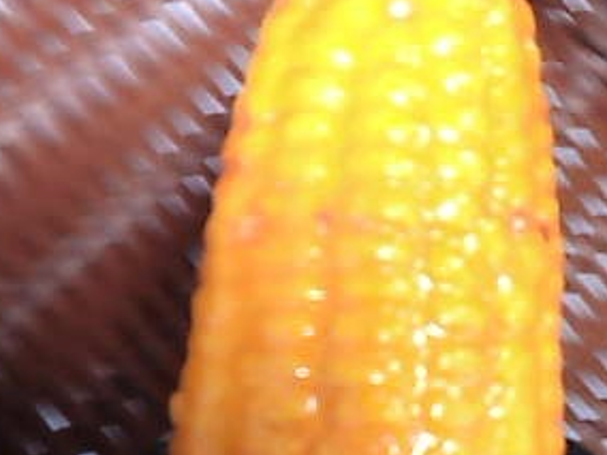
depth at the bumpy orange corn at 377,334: 10 cm
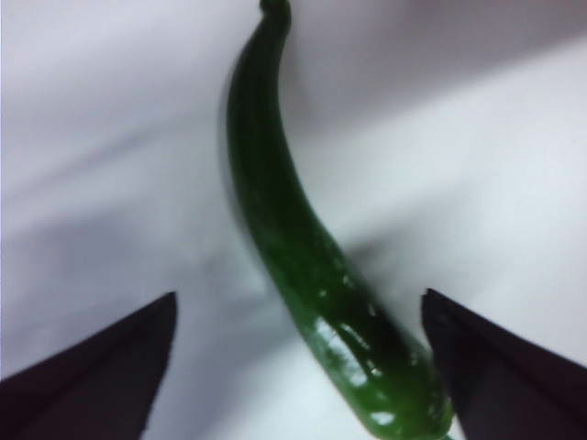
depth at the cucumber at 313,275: 13 cm
